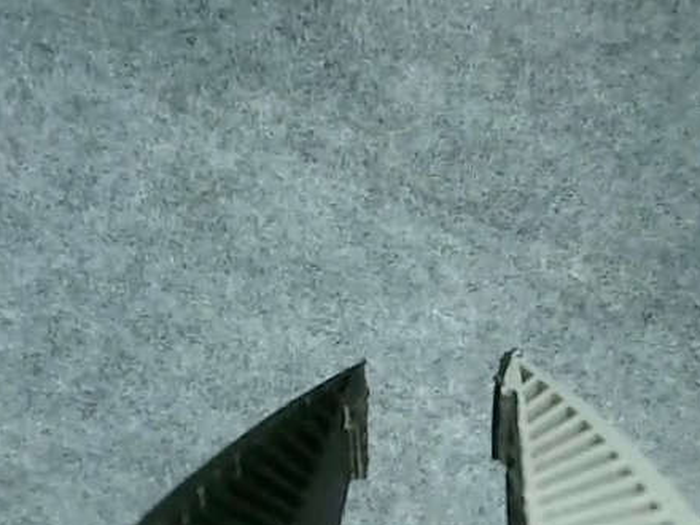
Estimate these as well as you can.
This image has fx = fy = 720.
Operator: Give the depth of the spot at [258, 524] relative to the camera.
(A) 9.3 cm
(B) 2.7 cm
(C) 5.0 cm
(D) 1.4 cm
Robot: (A)
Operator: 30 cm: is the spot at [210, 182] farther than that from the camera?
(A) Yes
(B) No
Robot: (B)
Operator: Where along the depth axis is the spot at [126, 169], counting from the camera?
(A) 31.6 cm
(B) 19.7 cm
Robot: (B)
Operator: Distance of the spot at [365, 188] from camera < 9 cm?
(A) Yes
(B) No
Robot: (B)
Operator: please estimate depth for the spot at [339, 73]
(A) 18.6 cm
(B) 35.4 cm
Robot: (A)
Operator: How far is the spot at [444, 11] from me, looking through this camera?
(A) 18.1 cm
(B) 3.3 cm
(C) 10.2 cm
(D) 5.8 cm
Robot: (A)
